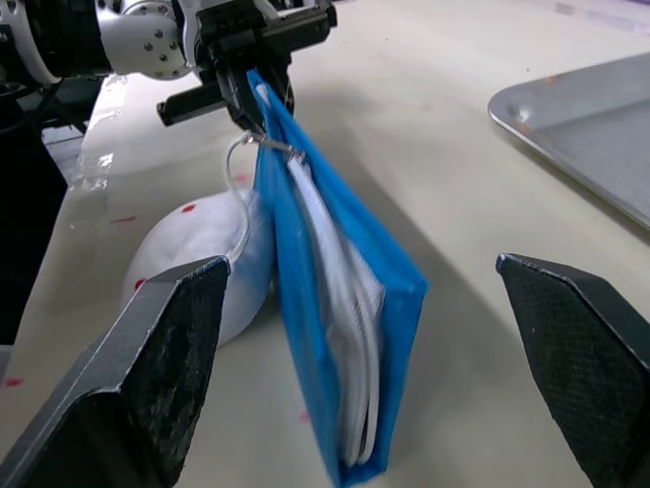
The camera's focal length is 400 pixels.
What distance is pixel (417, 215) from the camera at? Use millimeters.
Close to 222 mm.
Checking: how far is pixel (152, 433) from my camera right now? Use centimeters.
Somewhere near 6.1 cm.
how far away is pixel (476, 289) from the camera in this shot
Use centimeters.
Close to 17.8 cm.
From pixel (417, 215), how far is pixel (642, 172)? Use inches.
About 5.4 in, straight-line.
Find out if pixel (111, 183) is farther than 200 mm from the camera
Yes
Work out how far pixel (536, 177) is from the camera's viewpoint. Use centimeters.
23.9 cm or so.
